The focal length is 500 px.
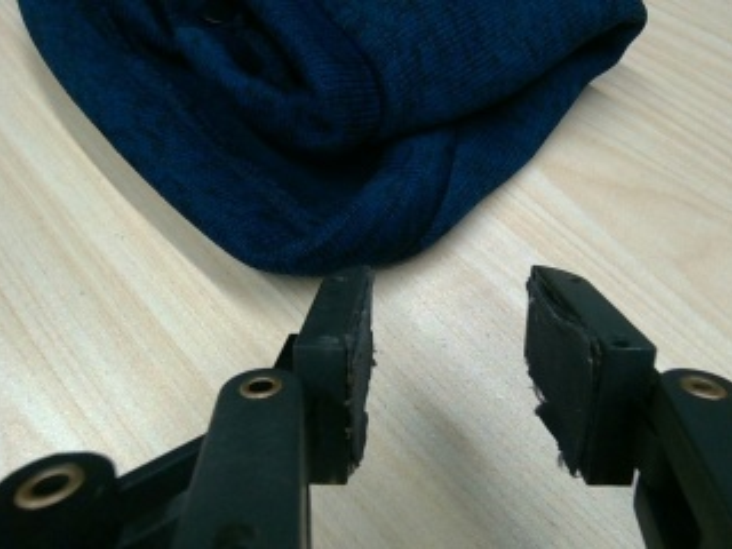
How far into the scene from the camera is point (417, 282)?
155 mm

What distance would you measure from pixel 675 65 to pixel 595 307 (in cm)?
18.8

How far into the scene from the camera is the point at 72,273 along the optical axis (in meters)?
0.160

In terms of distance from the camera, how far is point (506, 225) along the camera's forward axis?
165 millimetres

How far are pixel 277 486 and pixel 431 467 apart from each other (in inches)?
3.38

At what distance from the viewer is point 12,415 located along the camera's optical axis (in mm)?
138

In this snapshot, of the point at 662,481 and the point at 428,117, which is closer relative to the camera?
the point at 662,481

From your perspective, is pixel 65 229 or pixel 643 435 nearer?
pixel 643 435

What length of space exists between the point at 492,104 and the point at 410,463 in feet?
0.407

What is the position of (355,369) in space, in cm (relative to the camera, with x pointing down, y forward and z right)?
(1.4, 7.4, -0.1)

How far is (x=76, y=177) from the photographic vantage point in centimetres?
17.9

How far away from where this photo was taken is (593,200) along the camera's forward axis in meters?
0.170

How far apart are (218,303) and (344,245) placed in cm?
4.2

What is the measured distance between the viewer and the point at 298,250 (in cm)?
14.7

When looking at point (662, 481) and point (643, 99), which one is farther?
point (643, 99)

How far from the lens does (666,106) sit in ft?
0.631

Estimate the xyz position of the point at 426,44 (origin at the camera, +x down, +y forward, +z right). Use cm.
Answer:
(-7.2, 15.4, 1.9)

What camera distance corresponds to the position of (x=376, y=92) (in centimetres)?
15.1

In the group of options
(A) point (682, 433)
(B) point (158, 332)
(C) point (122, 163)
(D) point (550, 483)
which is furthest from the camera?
(C) point (122, 163)

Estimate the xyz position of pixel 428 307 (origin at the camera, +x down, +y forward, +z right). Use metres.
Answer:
(0.010, 0.151, 0.019)

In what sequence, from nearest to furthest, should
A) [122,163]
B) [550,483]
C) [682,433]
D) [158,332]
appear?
[682,433] < [550,483] < [158,332] < [122,163]

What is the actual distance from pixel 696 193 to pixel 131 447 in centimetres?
19.8

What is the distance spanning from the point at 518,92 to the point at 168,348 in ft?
0.479
